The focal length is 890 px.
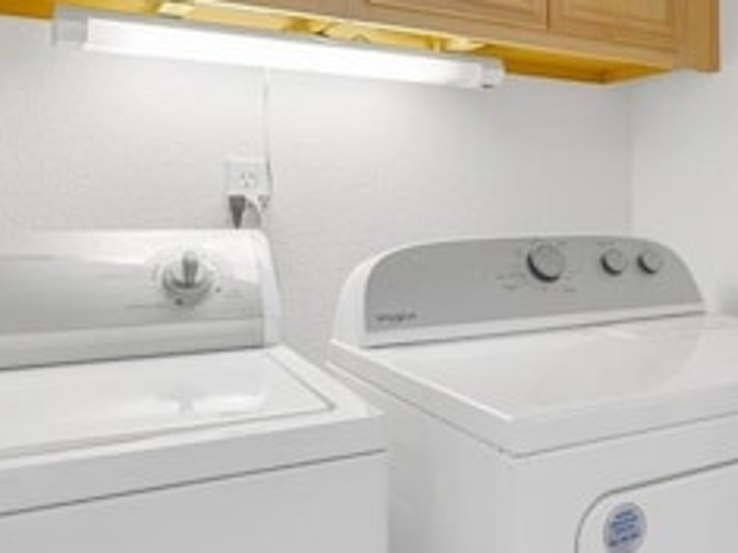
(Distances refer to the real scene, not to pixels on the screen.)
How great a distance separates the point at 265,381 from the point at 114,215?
0.67 m

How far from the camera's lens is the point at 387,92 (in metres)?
2.04

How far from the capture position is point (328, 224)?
79.2 inches

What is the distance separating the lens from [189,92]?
1882 millimetres

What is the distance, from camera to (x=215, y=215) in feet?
6.30

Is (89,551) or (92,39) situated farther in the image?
(92,39)

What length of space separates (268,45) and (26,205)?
0.50 meters

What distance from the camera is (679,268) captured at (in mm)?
1833

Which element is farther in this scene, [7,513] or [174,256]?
[174,256]

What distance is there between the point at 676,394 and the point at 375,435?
0.40 m

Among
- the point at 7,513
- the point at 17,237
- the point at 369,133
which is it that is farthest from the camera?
the point at 369,133

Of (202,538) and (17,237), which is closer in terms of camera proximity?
(202,538)

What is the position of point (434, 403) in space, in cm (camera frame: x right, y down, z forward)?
(10, 17, 126)

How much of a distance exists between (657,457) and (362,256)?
3.36 feet

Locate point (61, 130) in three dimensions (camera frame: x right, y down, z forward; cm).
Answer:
(-52, -27, 180)

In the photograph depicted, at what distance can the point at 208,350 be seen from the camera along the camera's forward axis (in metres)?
1.55

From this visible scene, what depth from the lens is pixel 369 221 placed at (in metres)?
2.05

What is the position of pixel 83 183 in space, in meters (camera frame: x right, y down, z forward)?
(-0.49, -0.18, 1.82)

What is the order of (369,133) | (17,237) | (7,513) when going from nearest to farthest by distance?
(7,513) < (17,237) < (369,133)

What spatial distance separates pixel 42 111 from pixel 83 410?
0.79 m

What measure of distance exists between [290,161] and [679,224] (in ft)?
3.08

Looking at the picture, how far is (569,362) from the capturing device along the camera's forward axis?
140 cm

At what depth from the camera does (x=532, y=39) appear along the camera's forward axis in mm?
1769
